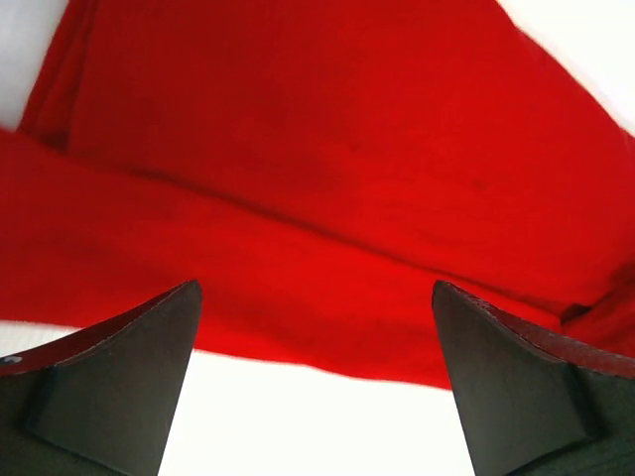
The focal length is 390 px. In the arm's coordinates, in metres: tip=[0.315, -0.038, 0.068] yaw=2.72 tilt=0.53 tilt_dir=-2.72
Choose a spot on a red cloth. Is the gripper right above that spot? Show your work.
Red cloth: pixel (320, 159)
Spot straight below the gripper: (275, 227)
Error right in the image: about 0.024 m
Error up in the image: about 0.034 m
Image right, in the arm's axes = (cos(yaw), sin(yaw)) = (cos(2.72), sin(2.72)) = (-0.912, 0.409)
Image up, in the arm's axes = (-sin(yaw), cos(yaw)) = (-0.409, -0.912)
Move = error right * image right + error up * image up = 0.024 * (-0.912, 0.409) + 0.034 * (-0.409, -0.912) = (-0.036, -0.021) m
New position = tip + move = (0.315, -0.038) + (-0.036, -0.021) = (0.279, -0.059) m
Distance to move = sqrt((-0.036)^2 + (-0.021)^2) = 0.042 m
Lined up (within 0.02 m)? 0.042 >= 0.02, so no
